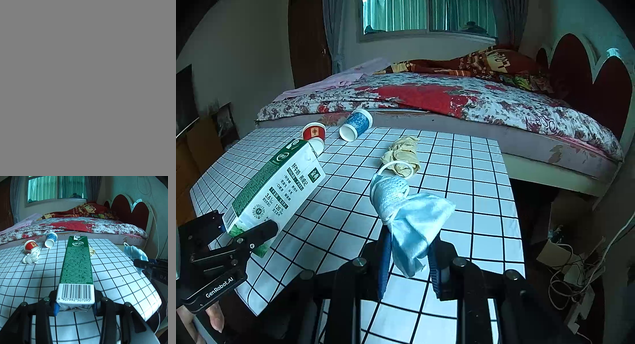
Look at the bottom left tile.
**Out of the red paper cup seen at (x=30, y=245) and the spot at (x=61, y=203), which is closer in? Answer in a sentence.**
The red paper cup seen at (x=30, y=245) is closer.

**Out of the blue paper cup seen at (x=51, y=239) and the bench seen at (x=13, y=279), which is closer in? Answer in a sentence.**
The bench is closer.

**Out of the spot at (x=130, y=234) and the white crumpled tissue seen at (x=31, y=258), which is closer in? Answer in a sentence.**
The white crumpled tissue seen at (x=31, y=258) is closer.

**Out of the spot at (x=133, y=229) and the spot at (x=19, y=223), which is closer in? Answer in a sentence.**
The spot at (x=133, y=229) is closer.

**Out of the spot at (x=92, y=234) and the spot at (x=90, y=331), which is closer in? Answer in a sentence.**
The spot at (x=90, y=331) is closer.

